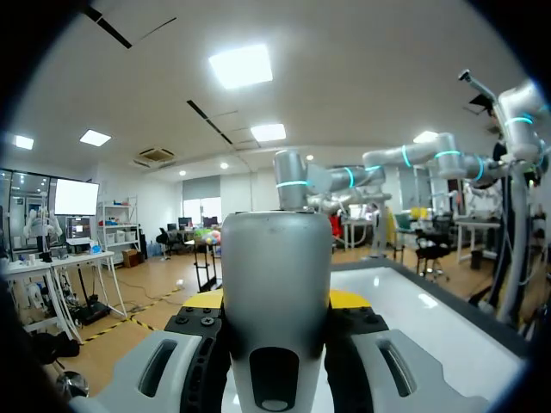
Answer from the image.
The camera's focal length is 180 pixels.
Pixel (258, 140) is at a depth of 3.66 metres.
Out of pixel (319, 111) and pixel (337, 74), the one further from the camera is pixel (319, 111).
The vector from pixel (298, 89) to pixel (319, 111) has a length of 0.71 metres.
